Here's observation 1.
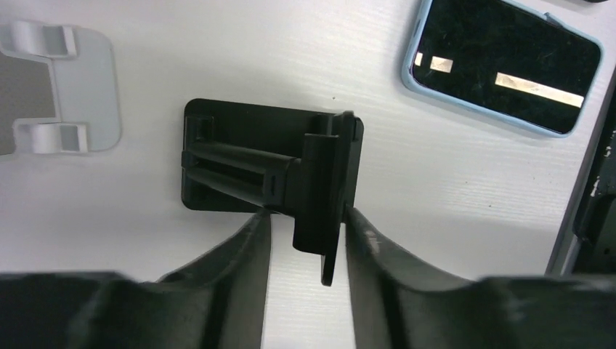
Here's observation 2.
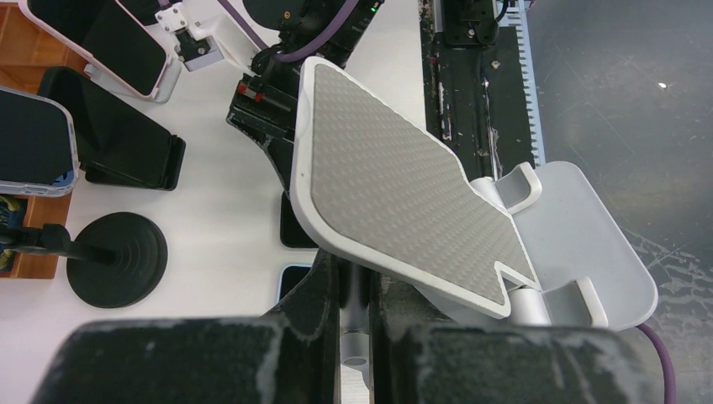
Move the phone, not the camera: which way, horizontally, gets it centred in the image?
right
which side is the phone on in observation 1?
right
